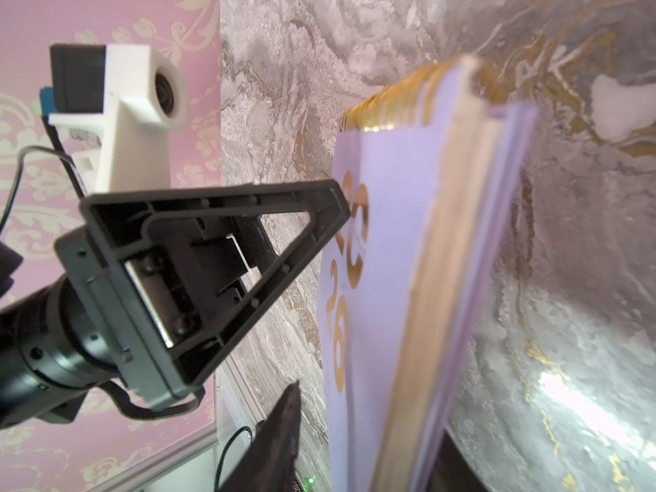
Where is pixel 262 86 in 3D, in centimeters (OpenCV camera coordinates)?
(-6.2, -14.3, 26.7)

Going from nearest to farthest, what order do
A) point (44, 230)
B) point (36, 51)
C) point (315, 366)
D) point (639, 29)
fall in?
point (639, 29), point (315, 366), point (36, 51), point (44, 230)

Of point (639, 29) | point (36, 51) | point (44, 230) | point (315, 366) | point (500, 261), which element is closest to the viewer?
point (639, 29)

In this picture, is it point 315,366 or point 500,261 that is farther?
point 315,366

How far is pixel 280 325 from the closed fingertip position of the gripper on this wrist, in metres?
0.23

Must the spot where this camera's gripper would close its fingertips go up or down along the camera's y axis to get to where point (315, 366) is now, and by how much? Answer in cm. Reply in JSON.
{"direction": "down", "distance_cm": 5.7}

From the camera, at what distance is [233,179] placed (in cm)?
35.7

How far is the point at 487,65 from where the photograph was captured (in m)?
0.11

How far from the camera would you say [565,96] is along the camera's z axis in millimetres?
94

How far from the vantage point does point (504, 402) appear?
0.13 meters

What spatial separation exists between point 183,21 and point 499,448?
0.49m

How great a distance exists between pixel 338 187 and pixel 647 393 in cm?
12.7

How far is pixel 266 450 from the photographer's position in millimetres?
70

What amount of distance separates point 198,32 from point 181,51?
32 mm

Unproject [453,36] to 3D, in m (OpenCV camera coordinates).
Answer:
(0.058, -0.090, 0.122)

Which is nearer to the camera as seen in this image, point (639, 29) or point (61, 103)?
point (639, 29)

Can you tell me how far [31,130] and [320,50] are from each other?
336 mm

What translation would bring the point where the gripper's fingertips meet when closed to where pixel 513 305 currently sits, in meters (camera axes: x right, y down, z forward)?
(0.076, -0.024, 0.022)

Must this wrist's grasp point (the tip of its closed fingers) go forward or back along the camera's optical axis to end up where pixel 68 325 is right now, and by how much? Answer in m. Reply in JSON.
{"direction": "forward", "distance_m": 0.037}

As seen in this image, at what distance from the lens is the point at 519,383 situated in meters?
0.12

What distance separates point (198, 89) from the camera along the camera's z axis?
38.9 cm

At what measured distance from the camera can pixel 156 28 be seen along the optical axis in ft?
1.11

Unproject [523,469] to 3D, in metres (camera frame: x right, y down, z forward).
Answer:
(0.092, 0.098, 0.125)

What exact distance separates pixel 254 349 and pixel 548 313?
351mm

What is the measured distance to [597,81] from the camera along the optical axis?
0.284 ft

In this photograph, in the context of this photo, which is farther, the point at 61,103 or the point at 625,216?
the point at 61,103
